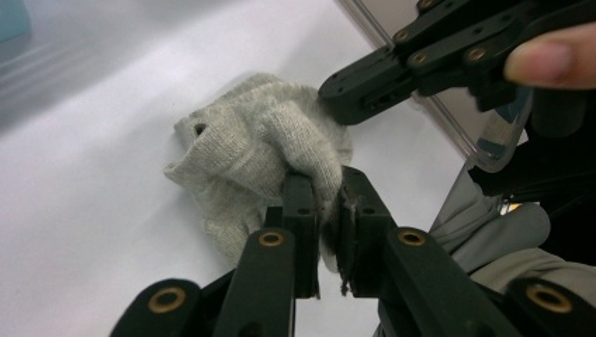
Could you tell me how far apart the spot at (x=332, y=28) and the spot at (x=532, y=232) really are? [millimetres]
294 millimetres
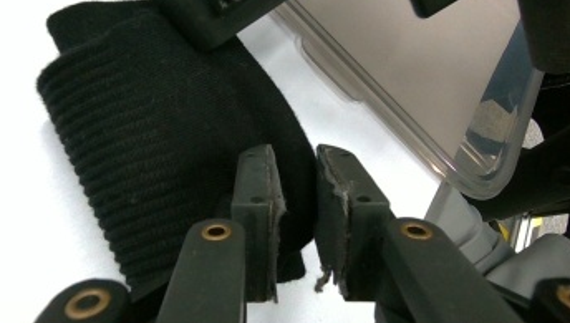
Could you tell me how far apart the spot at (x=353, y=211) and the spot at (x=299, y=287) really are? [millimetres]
81 millimetres
